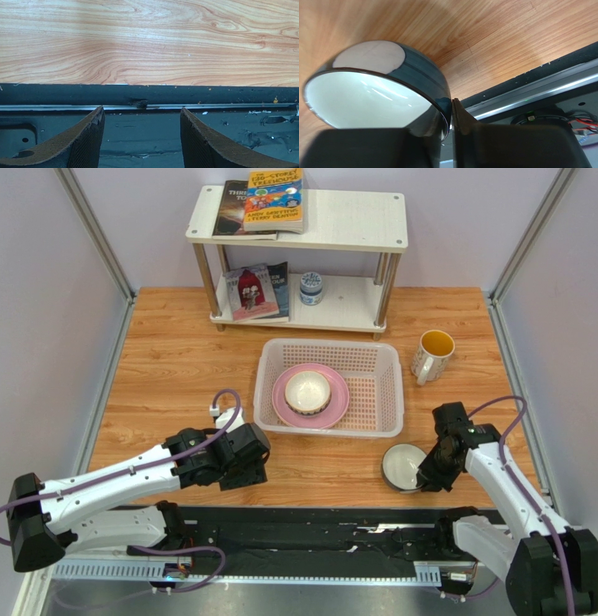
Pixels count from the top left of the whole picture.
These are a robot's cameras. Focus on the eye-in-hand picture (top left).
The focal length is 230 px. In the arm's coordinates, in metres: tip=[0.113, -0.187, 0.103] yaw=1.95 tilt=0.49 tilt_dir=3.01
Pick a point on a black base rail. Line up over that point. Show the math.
Black base rail: pixel (136, 94)
Going straight down, the gripper lands at: (119, 62)
Gap right in the picture ≈ 0.023 m
Gap up in the picture ≈ -0.048 m
Picture right, in the arm's axes = (cos(yaw), sin(yaw)) = (cos(1.95), sin(1.95)) = (-0.370, 0.929)
Picture up, in the arm's axes = (-sin(yaw), cos(yaw)) = (-0.929, -0.370)
Move = gap right × picture right + gap up × picture up = 0.023 × (-0.370, 0.929) + (-0.048) × (-0.929, -0.370) = (0.036, 0.039) m
Target = tip + move = (0.113, -0.187) + (0.036, 0.039) = (0.149, -0.148) m
Distance to move = √(0.036² + 0.039²) = 0.053 m
Lined up already (within 0.02 m)? 0.053 ≥ 0.02, so no
